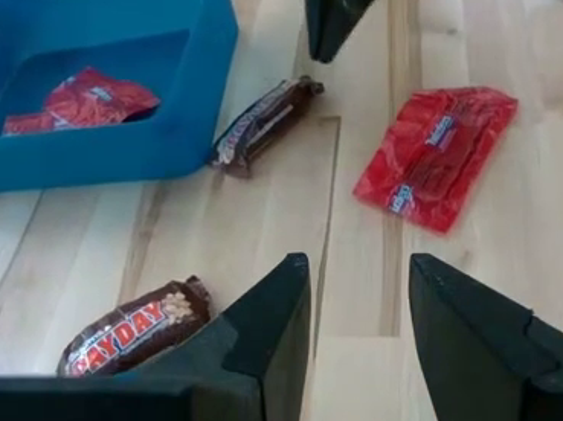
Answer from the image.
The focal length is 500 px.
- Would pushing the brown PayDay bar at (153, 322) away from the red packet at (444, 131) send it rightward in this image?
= no
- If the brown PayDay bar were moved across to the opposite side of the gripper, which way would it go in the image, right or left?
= right
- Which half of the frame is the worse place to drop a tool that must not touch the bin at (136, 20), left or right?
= left
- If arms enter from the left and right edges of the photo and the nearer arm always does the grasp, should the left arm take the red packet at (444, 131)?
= no
